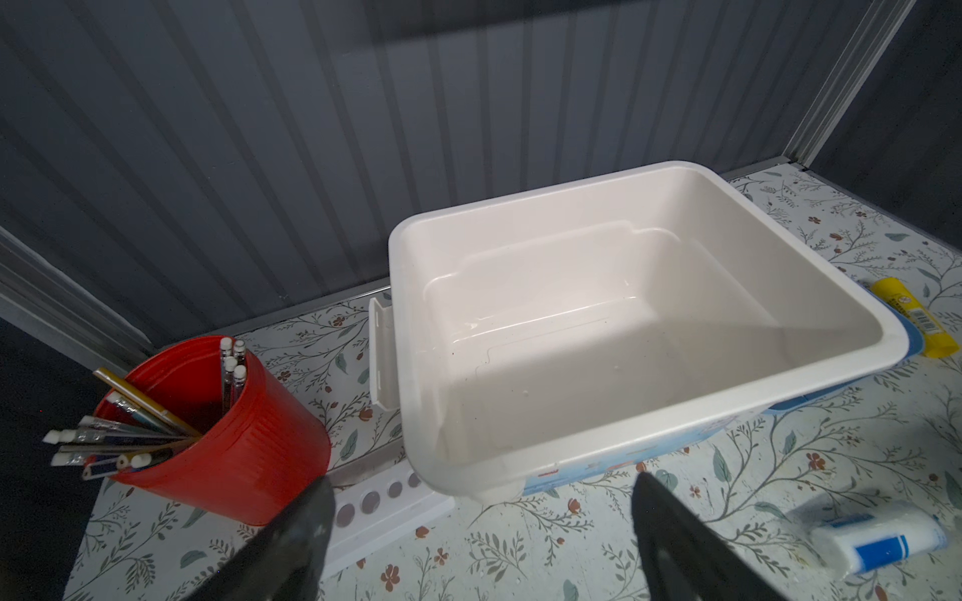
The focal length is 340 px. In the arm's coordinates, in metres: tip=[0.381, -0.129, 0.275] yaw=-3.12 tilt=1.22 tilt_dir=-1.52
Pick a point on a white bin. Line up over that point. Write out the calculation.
White bin: pixel (613, 311)
Where the gripper would land: (507, 591)
Error right in the image ≈ 0.158 m
Error up in the image ≈ 0.267 m
Image right, in the arm's axes = (cos(yaw), sin(yaw)) = (cos(-3.12), sin(-3.12)) = (-1.000, -0.022)
Image up, in the arm's axes = (-sin(yaw), cos(yaw)) = (0.022, -1.000)
Move = error right × image right + error up × image up = 0.158 × (-1.000, -0.022) + 0.267 × (0.022, -1.000) = (-0.152, -0.270) m
Goal = tip + move = (0.381, -0.129) + (-0.152, -0.270) = (0.229, -0.399) m
Distance to move = √((-0.152)² + (-0.270)²) = 0.310 m
Lined up before moving (within 0.02 m)? 0.310 ≥ 0.02, so no
